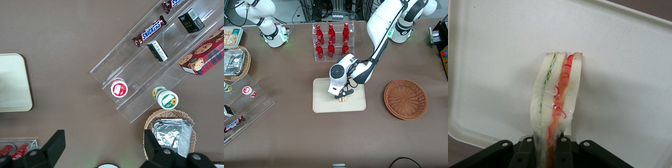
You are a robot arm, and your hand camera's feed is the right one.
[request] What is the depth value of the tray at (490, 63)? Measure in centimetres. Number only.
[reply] 20
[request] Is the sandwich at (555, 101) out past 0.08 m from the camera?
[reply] Yes.
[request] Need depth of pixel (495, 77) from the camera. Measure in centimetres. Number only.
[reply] 21
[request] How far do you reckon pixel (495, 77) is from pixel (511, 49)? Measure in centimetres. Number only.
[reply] 5
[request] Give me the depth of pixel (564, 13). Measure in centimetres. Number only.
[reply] 17
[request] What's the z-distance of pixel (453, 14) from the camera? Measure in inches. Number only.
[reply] 7
